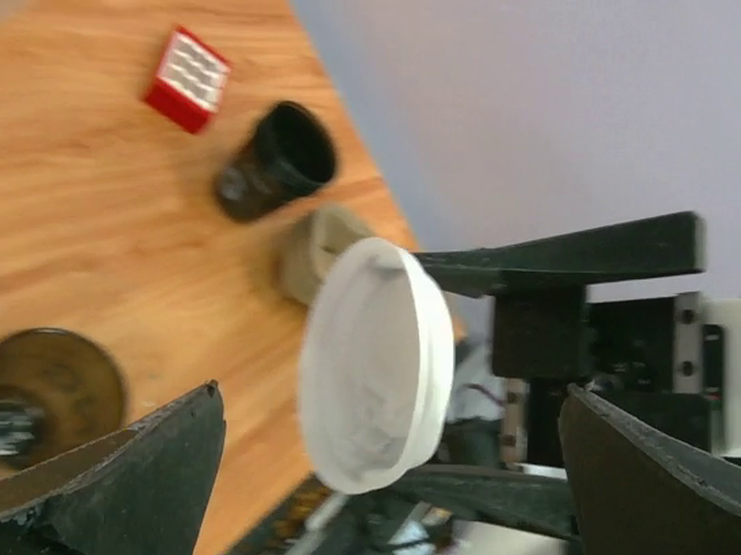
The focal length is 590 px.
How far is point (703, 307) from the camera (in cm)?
22.3
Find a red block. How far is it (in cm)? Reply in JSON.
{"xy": [185, 93], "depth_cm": 57.5}
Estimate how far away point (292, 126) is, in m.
0.577
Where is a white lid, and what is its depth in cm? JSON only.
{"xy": [376, 361], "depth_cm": 19.6}
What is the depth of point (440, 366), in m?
0.180
